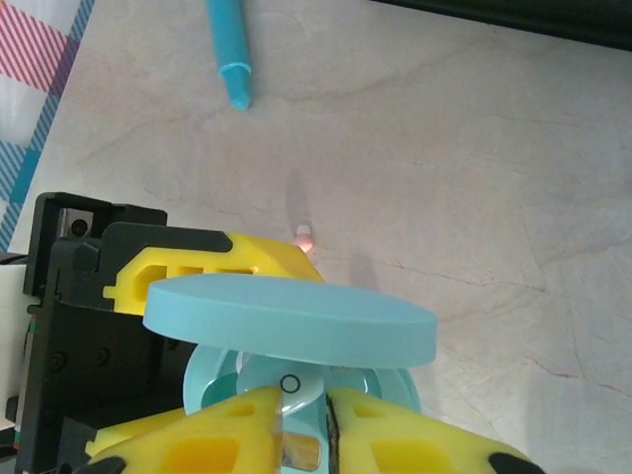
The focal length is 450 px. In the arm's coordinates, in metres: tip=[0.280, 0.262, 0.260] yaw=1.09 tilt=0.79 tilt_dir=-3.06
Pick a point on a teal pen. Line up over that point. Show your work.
Teal pen: at (238, 85)
Where the gripper would land: (306, 409)
Offset right in the image ≈ -0.187 m
Offset up in the image ≈ 0.239 m
Image right, in the arm's axes = (cos(yaw), sin(yaw)) = (cos(1.09), sin(1.09)) = (0.462, 0.887)
Image up, in the arm's axes = (-sin(yaw), cos(yaw)) = (-0.887, 0.462)
Move = offset right · image right + offset up · image up = -0.187 · (0.462, 0.887) + 0.239 · (-0.887, 0.462) = (-0.298, -0.055) m
New position = tip + move = (0.280, 0.262) + (-0.298, -0.055) = (-0.018, 0.207) m
Distance to move = √((-0.298)² + (-0.055)²) = 0.303 m
Already lined up (within 0.02 m)? 0.303 ≥ 0.02, so no
